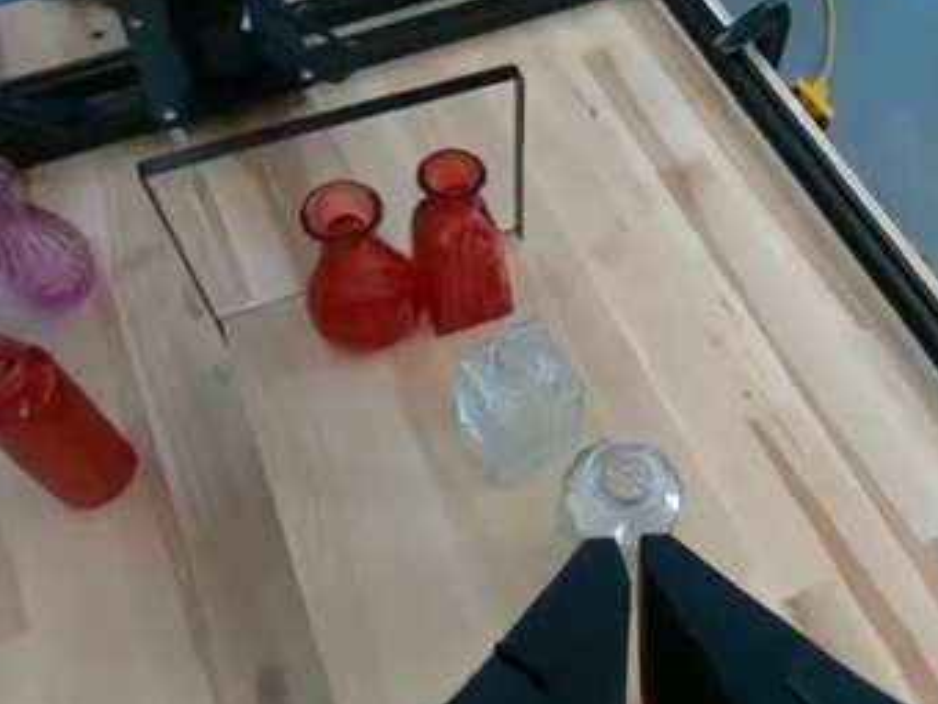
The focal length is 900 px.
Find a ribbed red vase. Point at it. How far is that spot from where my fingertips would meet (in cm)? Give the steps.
Where the fingertips would meet: at (630, 572), depth: about 10.9 cm
Ribbed red vase: at (45, 421), depth: about 46.1 cm
Ahead = object depth - fingertip depth = 46.1 - 10.9 = 35.2 cm
Right of the fingertips: about -26.9 cm
Down from the fingertips: about -1.8 cm
Straight-line distance = sqrt(ahead^2 + right^2 + down^2) = sqrt(35.2^2 + (-26.9)^2 + (-1.8)^2) = 44.3 cm
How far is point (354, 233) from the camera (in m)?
0.473
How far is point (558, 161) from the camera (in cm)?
68.3
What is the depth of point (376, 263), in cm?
49.3
